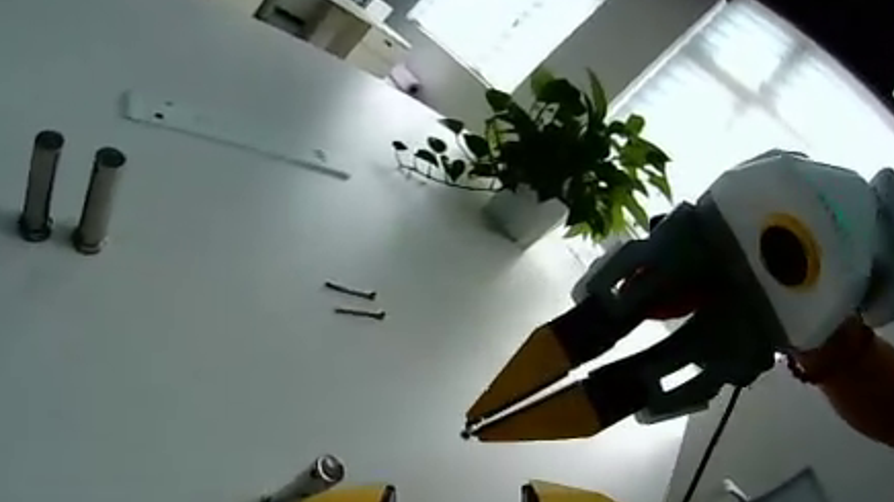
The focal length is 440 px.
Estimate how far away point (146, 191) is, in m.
0.265
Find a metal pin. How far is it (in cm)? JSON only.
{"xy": [89, 236], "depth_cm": 19.2}
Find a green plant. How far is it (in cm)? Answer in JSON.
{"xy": [554, 146], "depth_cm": 73.9}
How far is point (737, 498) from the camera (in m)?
1.413
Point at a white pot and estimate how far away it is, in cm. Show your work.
Position in the image: (513, 212)
Edge pixels: (504, 191), (546, 233)
Span in pixels = √((546 - 504)² + (233 - 191)²) = 59 px
Actual span ≈ 11.8 cm
Depth = focal length · actual span / span in pixels = 440 · 11.8 / 59 = 88.0 cm
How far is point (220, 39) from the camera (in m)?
0.549
